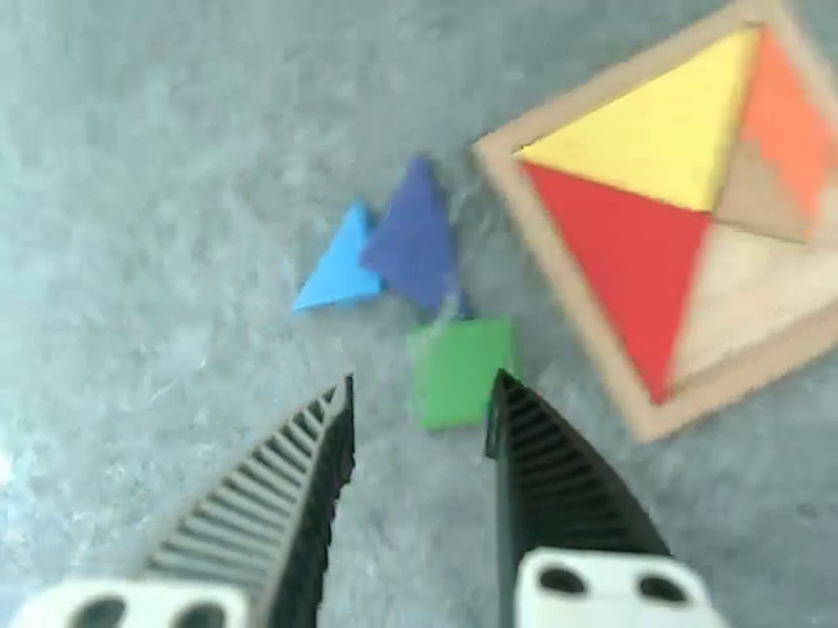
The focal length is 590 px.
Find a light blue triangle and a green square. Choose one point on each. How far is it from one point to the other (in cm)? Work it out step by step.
Light blue triangle: pixel (338, 259), depth ≈ 19.8 cm
Green square: pixel (457, 370), depth ≈ 19.0 cm
Difference in the image plane ≈ 5.3 cm
Depth difference = 19.8 - 19.0 = 0.8 cm
Distance = sqrt(difference in the image plane^2 + depth difference^2) = sqrt(5.3^2 + 0.8^2) = 5.4 cm
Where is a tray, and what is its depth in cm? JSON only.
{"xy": [773, 368], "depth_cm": 20.0}
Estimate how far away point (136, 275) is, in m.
0.202
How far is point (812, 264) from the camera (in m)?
0.197
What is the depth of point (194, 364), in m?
0.205
